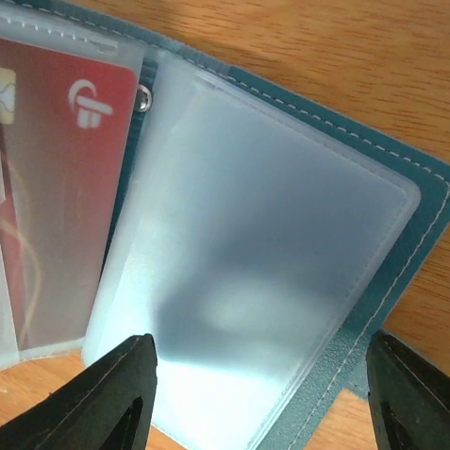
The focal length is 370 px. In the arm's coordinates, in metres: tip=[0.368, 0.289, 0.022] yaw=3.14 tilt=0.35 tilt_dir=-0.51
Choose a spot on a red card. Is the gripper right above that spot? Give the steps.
Red card: at (65, 106)
Where the gripper would land: (267, 342)
Error right in the image: about -0.040 m
Error up in the image: about 0.061 m
Image right, in the arm's axes = (cos(yaw), sin(yaw)) = (cos(3.14), sin(3.14)) = (-1.000, 0.002)
Image up, in the arm's axes = (-sin(yaw), cos(yaw)) = (-0.002, -1.000)
Move = error right * image right + error up * image up = -0.040 * (-1.000, 0.002) + 0.061 * (-0.002, -1.000) = (0.040, -0.061) m
Goal = tip + move = (0.368, 0.289) + (0.040, -0.061) = (0.408, 0.228) m
Distance to move = sqrt(0.040^2 + (-0.061)^2) = 0.073 m
Lined up (within 0.02 m)? 0.073 >= 0.02, so no
